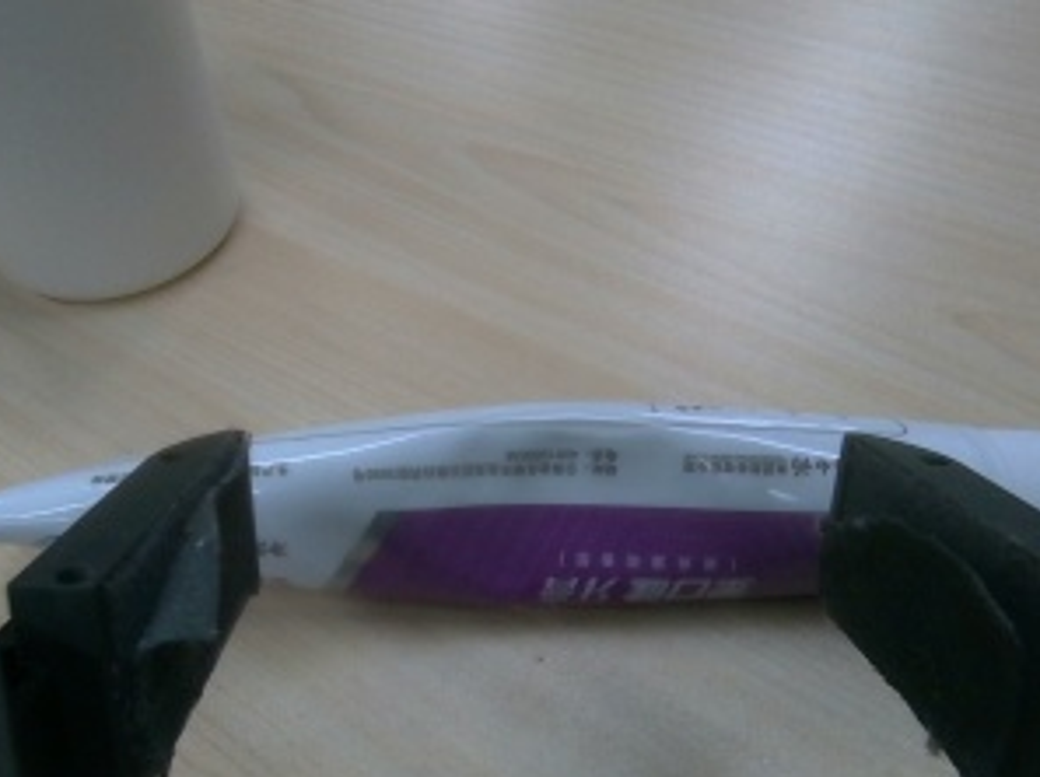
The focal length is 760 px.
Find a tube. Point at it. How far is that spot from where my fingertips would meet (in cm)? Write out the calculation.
Where the fingertips would meet: at (528, 463), depth ≈ 11.2 cm
Tube: at (569, 509), depth ≈ 13.2 cm
Forward = object depth - fingertip depth = 13.2 - 11.2 = 2.0 cm
Right of the fingertips ≈ 0.9 cm
Down from the fingertips ≈ 0.9 cm
Total distance = √(forward² + right² + down²) = √(2.0² + 0.9² + 0.9²) = 2.4 cm
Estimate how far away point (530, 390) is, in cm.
18.0
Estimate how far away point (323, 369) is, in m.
0.19
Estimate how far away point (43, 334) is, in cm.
19.8
